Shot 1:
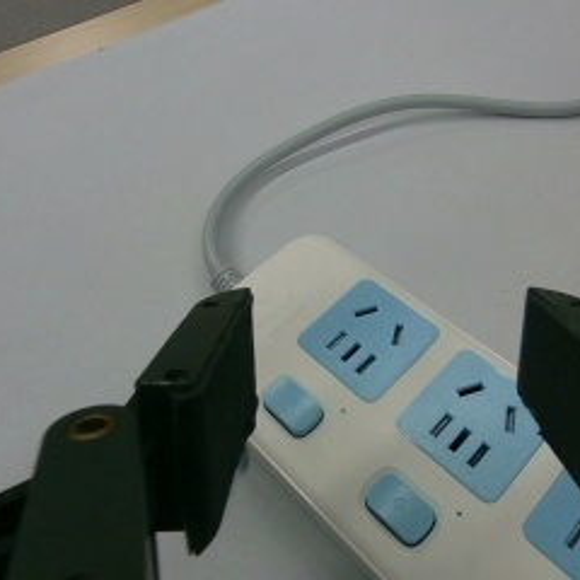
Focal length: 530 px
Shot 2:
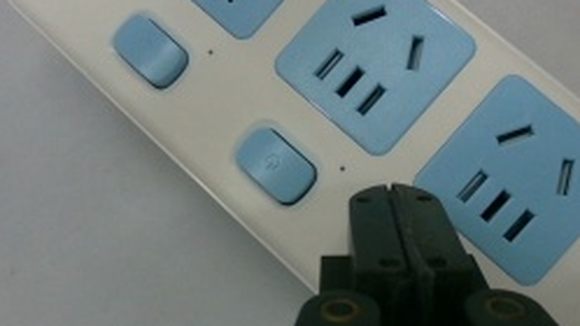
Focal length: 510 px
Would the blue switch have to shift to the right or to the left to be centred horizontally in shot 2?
right
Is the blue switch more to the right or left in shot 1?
right
